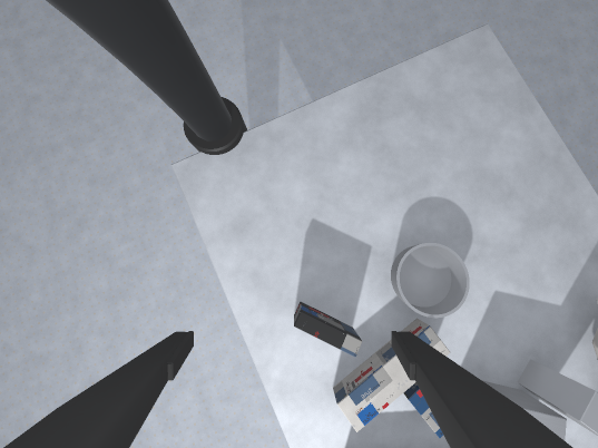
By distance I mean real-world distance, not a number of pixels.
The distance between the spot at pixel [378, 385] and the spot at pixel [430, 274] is 165mm.
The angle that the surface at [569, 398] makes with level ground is 90°.
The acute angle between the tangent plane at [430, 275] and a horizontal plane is 0°.
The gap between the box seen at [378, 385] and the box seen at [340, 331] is 36mm.
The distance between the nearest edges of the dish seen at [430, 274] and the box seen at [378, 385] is 9mm.
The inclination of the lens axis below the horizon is 86°.
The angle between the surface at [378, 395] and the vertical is 90°.
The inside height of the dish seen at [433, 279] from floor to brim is 34mm.
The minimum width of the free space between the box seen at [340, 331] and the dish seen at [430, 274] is 76mm.
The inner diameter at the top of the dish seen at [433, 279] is 90mm.
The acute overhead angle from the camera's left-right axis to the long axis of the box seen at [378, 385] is 37°.
